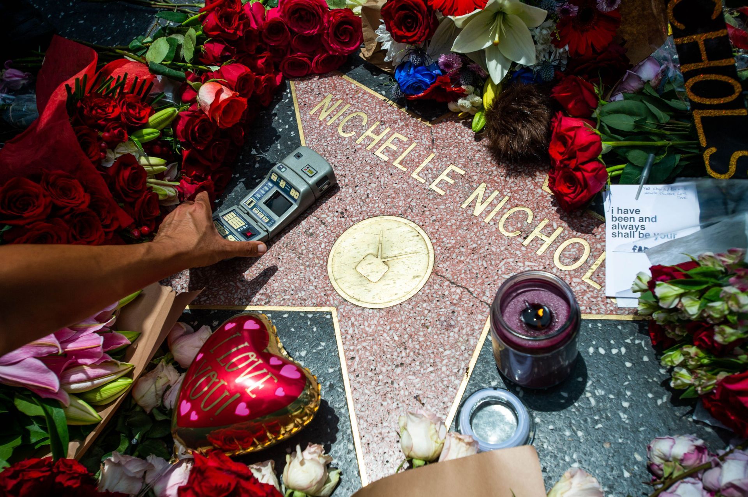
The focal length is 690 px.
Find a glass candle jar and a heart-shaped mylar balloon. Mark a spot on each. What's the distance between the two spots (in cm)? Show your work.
Glass candle jar: pixel (534, 329), depth ≈ 80.1 cm
Heart-shaped mylar balloon: pixel (243, 391), depth ≈ 82.5 cm
Offset across the image ≈ 35.3 cm
Depth offset = 82.5 - 80.1 = 2.4 cm
Straight-line distance = √(offset across the image² + depth offset²) = √(35.3² + 2.4²) = 35.4 cm
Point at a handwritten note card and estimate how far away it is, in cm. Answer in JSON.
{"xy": [643, 230], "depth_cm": 96.9}
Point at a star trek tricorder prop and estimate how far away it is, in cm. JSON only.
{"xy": [277, 197], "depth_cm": 108.8}
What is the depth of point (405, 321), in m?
0.977
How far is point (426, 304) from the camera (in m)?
0.984
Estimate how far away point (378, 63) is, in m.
1.200
